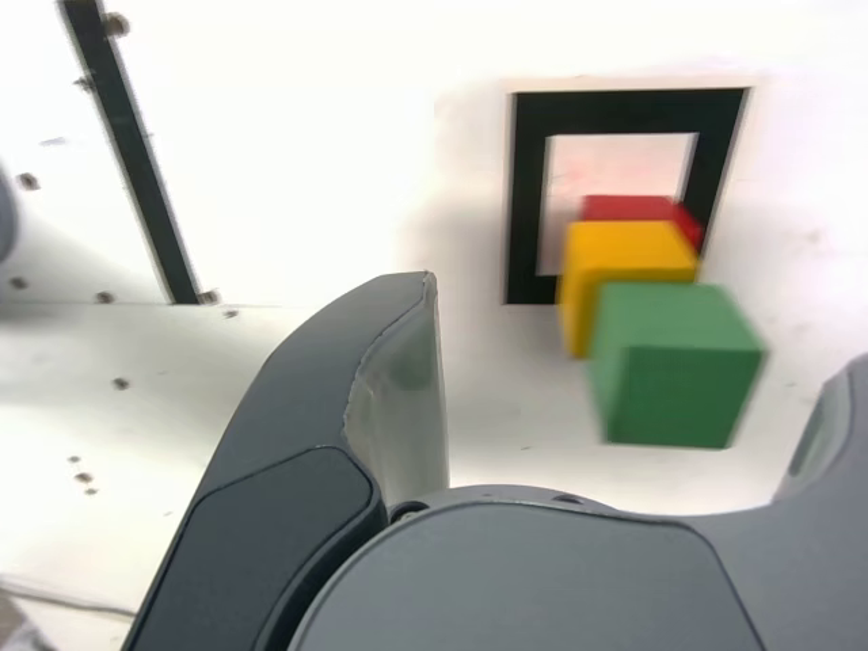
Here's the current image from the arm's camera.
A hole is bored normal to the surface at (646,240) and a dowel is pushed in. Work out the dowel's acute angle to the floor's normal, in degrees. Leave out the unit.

90

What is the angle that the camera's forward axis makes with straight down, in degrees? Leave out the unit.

34

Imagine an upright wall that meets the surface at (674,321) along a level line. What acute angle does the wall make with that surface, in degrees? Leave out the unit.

0

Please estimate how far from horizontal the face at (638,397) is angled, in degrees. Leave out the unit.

3

